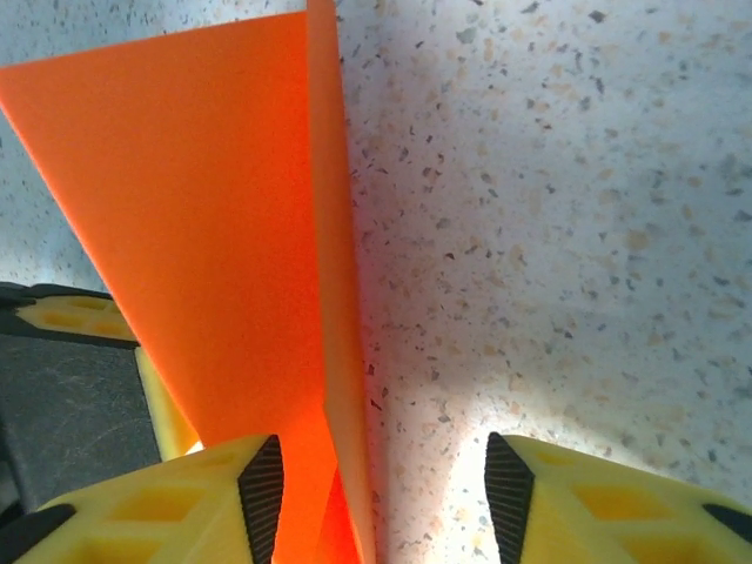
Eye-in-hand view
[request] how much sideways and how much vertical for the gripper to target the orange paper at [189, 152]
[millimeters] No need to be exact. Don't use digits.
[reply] left by thirty-six millimetres, then up by fifty-seven millimetres
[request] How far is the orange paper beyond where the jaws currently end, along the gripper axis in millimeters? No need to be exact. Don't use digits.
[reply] eighteen millimetres
